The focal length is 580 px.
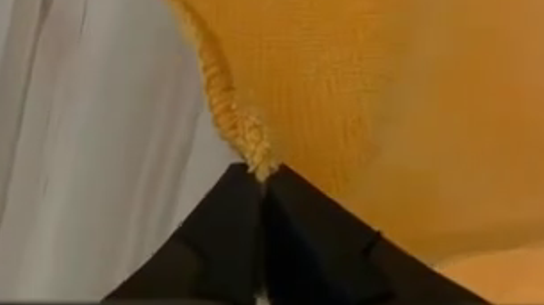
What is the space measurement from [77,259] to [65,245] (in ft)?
0.039

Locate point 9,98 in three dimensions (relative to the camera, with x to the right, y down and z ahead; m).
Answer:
(-0.167, -0.034, 0.351)

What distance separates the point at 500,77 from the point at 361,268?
0.144m

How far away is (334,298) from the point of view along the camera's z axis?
67 millimetres

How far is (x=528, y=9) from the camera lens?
19.9cm

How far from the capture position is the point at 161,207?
0.340 metres

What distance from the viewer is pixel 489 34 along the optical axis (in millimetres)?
193

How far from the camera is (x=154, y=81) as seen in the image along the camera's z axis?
0.329 m

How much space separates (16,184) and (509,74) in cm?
29.5

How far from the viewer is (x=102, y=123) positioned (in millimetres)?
340

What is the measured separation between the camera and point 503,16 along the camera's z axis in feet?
0.642

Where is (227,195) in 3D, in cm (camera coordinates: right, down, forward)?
(-0.7, 0.6, 9.0)

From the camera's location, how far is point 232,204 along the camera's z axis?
0.284 ft

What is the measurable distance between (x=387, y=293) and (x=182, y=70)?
0.898ft

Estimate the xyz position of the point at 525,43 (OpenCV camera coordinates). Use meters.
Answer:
(0.084, -0.037, 0.198)

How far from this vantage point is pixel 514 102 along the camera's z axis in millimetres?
194
